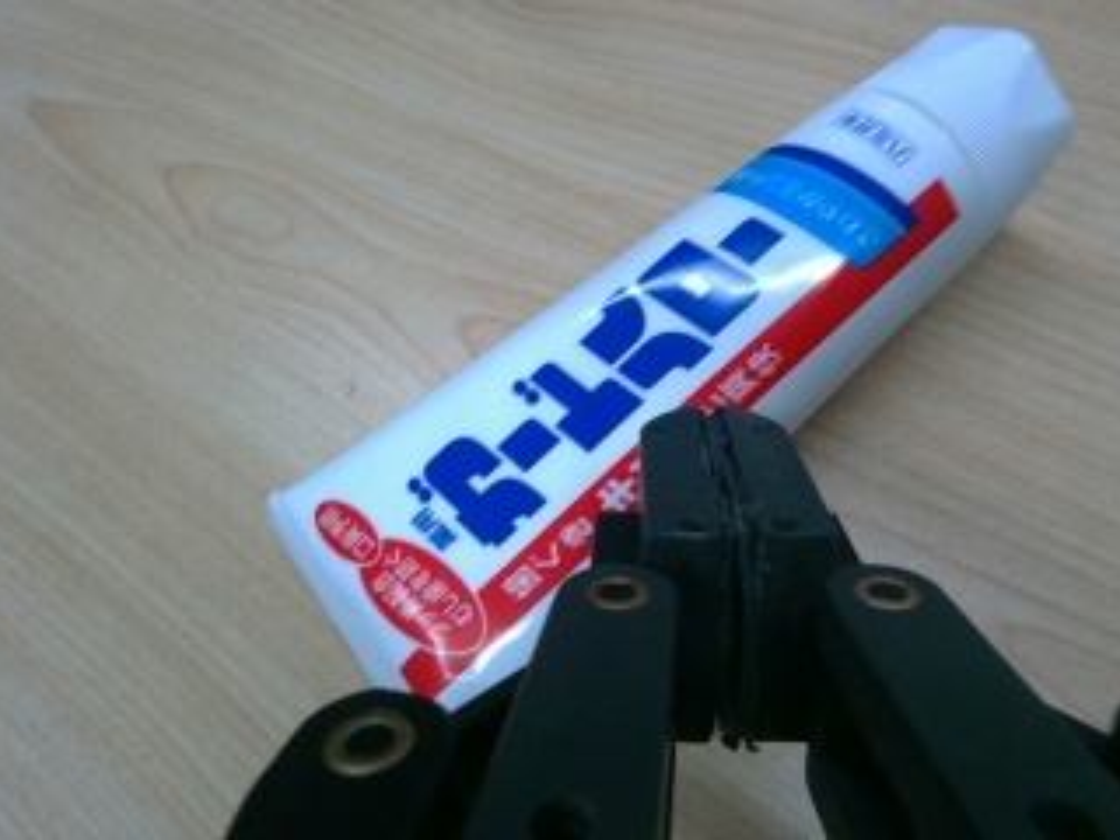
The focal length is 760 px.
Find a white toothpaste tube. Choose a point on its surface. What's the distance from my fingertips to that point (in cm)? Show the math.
Where the fingertips would meet: pixel (702, 463), depth ≈ 11.2 cm
White toothpaste tube: pixel (733, 316), depth ≈ 12.0 cm
Ahead = object depth - fingertip depth = 12.0 - 11.2 = 0.8 cm
Right of the fingertips ≈ 0.5 cm
Down from the fingertips ≈ -2.3 cm
Straight-line distance = √(ahead² + right² + down²) = √(0.8² + 0.5² + (-2.3)²) = 2.5 cm
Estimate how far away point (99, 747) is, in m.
0.126
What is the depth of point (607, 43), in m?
0.200
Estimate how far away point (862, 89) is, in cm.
13.3
